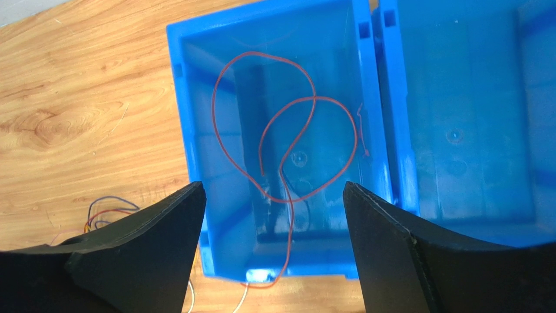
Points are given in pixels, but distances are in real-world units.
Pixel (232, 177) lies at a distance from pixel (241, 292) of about 161mm.
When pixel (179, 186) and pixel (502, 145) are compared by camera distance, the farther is pixel (179, 186).
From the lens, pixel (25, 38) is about 385mm away.
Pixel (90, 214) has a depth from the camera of 384mm.
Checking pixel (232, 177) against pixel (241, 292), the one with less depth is pixel (232, 177).
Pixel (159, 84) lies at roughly 347mm from the camera.
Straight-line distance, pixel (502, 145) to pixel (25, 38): 599mm.
